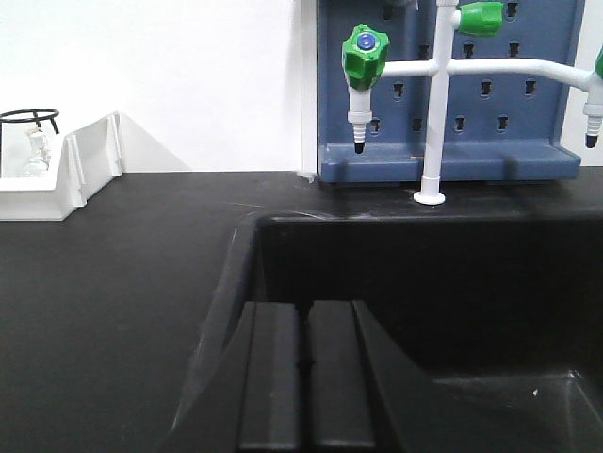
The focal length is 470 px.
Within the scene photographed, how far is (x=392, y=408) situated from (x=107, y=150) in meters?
0.783

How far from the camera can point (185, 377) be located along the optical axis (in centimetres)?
36.2

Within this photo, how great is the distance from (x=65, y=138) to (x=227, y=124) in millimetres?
261

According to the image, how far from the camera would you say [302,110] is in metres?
0.784

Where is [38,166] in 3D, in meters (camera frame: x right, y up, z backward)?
(-0.384, 0.066, -0.692)

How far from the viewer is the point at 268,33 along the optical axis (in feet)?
2.442

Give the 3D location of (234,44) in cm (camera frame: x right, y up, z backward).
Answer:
(-10.8, 26.6, -75.2)

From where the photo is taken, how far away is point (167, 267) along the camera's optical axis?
1.710ft

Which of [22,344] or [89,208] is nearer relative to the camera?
[22,344]

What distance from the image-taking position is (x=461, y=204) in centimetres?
66.9

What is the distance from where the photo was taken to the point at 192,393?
338 mm

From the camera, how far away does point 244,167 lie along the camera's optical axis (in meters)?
0.831

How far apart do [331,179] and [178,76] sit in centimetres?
30.5

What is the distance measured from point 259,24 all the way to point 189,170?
274 mm

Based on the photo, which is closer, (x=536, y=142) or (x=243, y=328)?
(x=243, y=328)

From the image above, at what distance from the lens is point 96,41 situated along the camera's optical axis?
75.2cm

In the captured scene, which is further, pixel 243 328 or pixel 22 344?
pixel 22 344

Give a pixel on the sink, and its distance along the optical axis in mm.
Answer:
(405, 283), 661 mm
